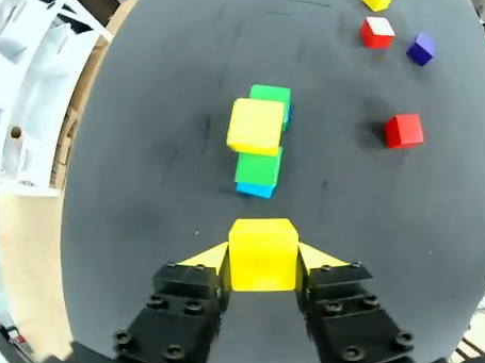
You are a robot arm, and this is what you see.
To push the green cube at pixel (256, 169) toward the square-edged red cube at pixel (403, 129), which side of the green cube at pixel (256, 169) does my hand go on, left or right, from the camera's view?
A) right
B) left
B) left
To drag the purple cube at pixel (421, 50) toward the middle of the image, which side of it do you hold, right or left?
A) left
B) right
A) left
